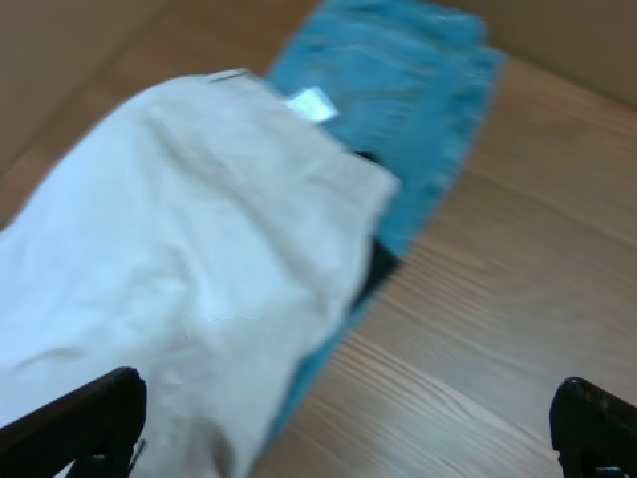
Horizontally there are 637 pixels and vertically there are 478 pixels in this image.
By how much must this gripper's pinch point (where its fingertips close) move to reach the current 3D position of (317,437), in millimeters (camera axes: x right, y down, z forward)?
(-7, 131, 263)

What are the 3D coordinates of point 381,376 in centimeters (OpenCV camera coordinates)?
(5.6, 12.0, 37.3)

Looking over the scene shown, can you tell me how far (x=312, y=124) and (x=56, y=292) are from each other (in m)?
0.26

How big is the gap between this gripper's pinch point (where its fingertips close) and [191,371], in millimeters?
262

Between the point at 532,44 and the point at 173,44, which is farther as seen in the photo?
the point at 173,44

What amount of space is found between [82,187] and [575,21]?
19.76 inches

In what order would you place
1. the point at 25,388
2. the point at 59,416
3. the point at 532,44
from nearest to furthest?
the point at 59,416 → the point at 25,388 → the point at 532,44

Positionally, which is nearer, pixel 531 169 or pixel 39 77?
pixel 531 169

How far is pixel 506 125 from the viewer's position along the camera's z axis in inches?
18.14

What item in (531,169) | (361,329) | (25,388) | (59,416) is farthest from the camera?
(531,169)

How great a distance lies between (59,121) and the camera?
482 mm

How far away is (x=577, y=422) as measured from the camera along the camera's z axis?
0.08 meters

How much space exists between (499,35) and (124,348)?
50.6cm

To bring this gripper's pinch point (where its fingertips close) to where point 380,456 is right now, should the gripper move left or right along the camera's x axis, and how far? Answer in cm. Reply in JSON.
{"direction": "right", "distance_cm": 4.5}

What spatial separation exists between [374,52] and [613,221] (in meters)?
0.30

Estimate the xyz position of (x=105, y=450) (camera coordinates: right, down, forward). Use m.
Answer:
(-0.041, 0.041, 0.085)

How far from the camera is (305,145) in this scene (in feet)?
1.32

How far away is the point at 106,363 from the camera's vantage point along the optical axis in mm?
321

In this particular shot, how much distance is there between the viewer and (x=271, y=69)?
1.617ft

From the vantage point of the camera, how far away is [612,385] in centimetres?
36.0

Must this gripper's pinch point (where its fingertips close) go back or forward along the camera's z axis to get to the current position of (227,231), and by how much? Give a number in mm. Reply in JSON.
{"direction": "forward", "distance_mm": 244}

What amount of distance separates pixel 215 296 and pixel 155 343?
0.05 meters

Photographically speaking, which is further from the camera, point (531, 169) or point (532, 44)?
point (532, 44)

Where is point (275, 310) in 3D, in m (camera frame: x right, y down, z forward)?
(-0.032, 0.054, 0.329)

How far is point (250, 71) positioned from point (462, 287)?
33.3 centimetres

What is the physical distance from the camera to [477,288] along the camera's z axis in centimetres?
39.7

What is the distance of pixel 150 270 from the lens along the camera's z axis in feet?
1.12
